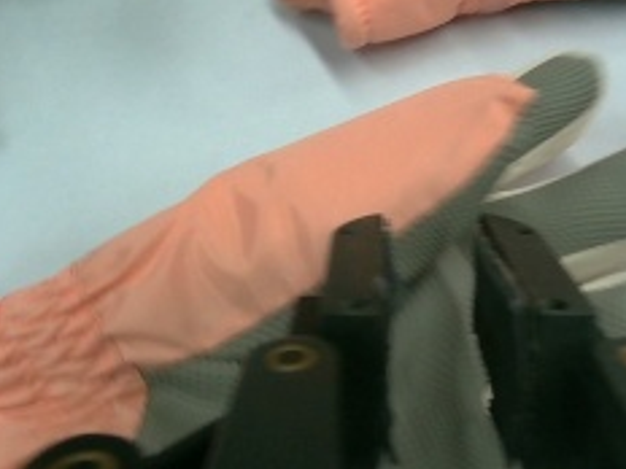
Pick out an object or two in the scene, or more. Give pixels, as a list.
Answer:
- grey palm (446, 446)

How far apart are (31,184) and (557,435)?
18.8 cm

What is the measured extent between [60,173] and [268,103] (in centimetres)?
7.3

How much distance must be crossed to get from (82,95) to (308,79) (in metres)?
0.082

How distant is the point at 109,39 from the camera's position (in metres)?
0.233

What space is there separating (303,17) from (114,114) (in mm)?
77

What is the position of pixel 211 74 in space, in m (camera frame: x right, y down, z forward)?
(-0.036, -0.058, 0.217)

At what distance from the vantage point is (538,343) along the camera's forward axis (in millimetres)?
72

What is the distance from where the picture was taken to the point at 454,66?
20.1 centimetres

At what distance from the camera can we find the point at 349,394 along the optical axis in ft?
0.253

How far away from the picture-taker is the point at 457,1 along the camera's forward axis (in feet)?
0.623

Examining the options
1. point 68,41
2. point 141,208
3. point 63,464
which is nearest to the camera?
point 63,464

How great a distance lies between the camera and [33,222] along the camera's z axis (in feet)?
0.656

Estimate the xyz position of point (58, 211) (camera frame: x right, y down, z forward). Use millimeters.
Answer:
(-82, -7, 200)

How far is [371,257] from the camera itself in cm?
9.2

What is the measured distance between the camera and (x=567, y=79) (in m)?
0.135

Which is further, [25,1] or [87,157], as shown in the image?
[25,1]

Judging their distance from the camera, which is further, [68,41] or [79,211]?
[68,41]
